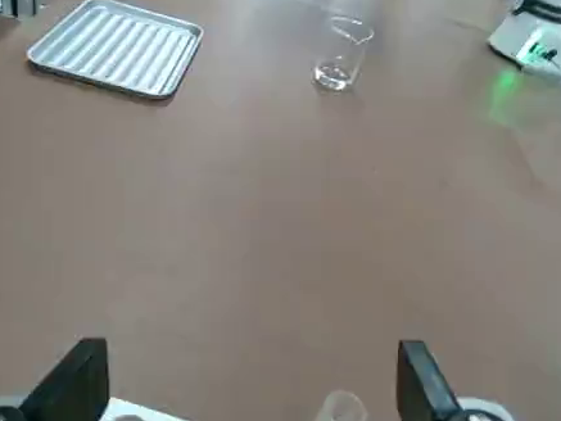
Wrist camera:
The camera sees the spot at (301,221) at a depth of 57.0 cm.
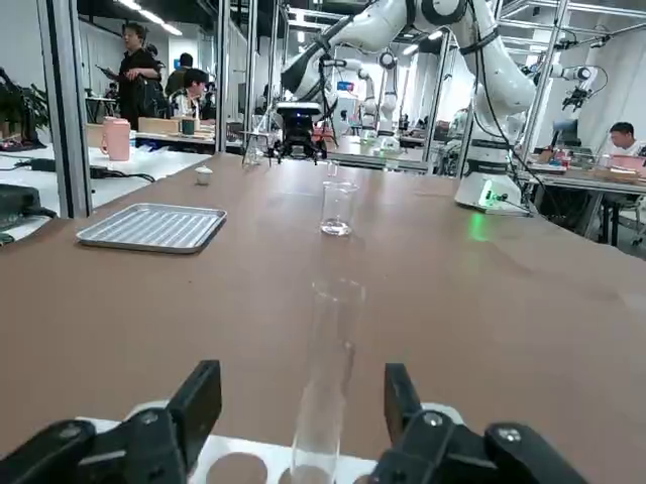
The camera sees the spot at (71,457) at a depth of 9.3 cm.
